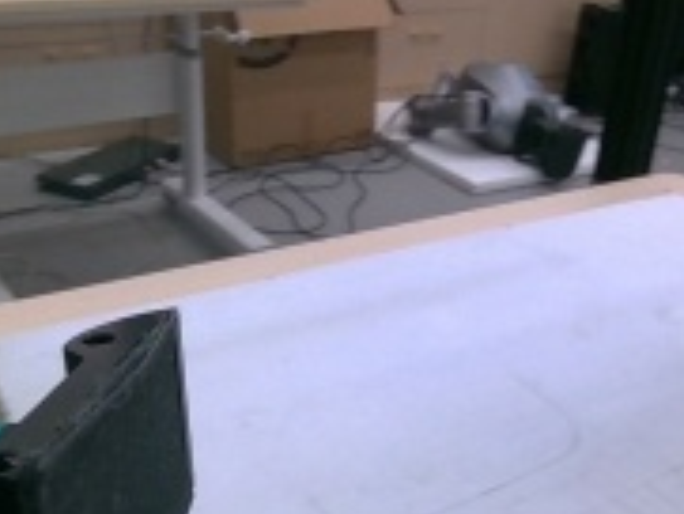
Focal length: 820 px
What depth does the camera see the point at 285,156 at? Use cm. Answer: roughly 268.0 centimeters
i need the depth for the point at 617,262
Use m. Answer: roughly 0.582 meters
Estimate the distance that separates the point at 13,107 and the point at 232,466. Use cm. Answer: roughly 172.5 centimeters
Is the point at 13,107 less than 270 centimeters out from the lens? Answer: yep
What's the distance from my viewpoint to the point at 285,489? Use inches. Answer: roughly 14.1 inches
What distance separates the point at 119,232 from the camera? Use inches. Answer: roughly 84.7 inches
